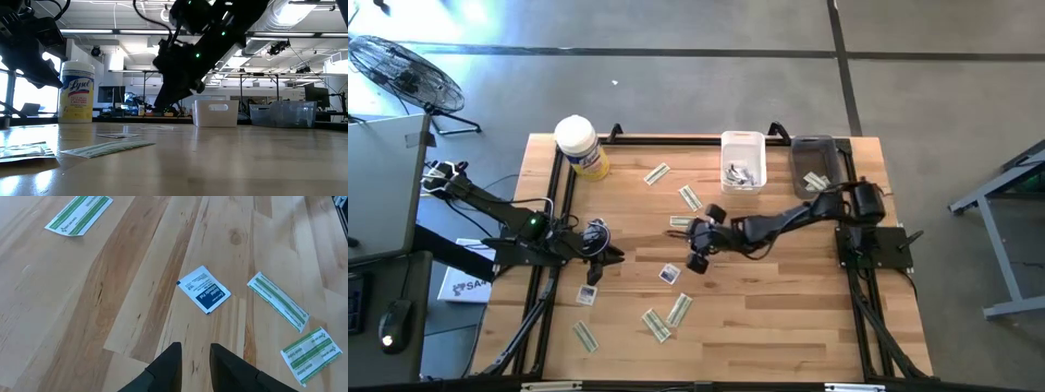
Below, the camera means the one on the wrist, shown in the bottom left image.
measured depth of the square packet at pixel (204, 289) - 24.7 centimeters
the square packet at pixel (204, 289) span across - 5.1 centimeters
